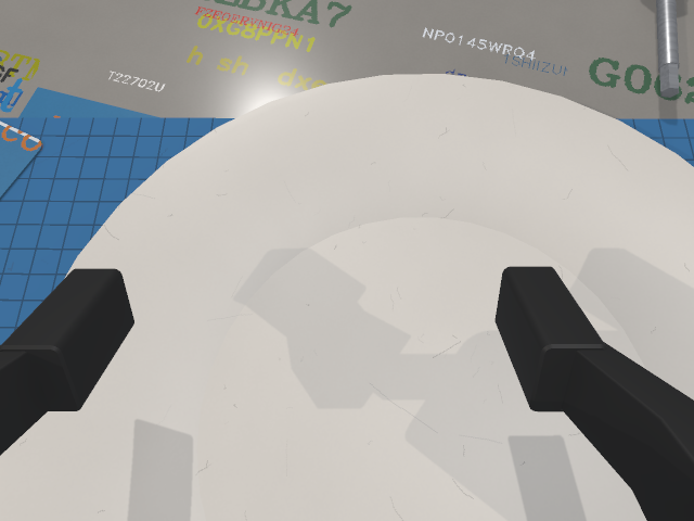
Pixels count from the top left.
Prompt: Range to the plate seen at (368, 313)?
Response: ~5.9 inches

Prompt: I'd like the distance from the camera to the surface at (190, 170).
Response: ~6.2 inches

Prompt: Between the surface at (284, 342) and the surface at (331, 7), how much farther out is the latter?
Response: ~2.0 inches

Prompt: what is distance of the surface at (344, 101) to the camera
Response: ~6.5 inches

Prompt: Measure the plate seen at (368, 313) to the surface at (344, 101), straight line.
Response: ~2.7 inches

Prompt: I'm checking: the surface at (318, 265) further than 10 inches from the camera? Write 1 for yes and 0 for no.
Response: 0

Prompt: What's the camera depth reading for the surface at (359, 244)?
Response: ~6.2 inches

